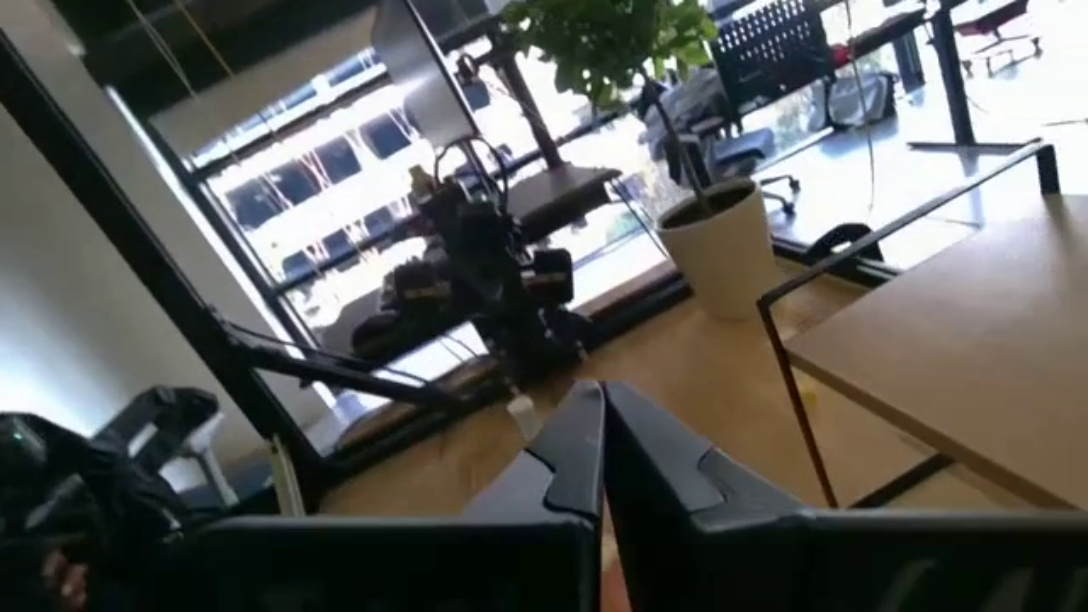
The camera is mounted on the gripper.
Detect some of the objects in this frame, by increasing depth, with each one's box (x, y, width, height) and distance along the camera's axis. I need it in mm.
- green potted plant: [503, 0, 274, 318]; 576 mm
- small white cup: [507, 394, 35, 48]; 600 mm
- white plant pot: [656, 178, 124, 142]; 629 mm
- gray bag: [809, 73, 85, 58]; 3787 mm

